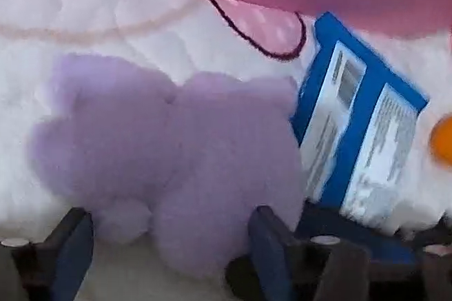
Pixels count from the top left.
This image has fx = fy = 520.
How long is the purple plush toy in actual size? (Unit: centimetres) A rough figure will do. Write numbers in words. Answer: nine centimetres
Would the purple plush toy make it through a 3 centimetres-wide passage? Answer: no
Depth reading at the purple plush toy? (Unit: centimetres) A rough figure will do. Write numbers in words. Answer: sixteen centimetres
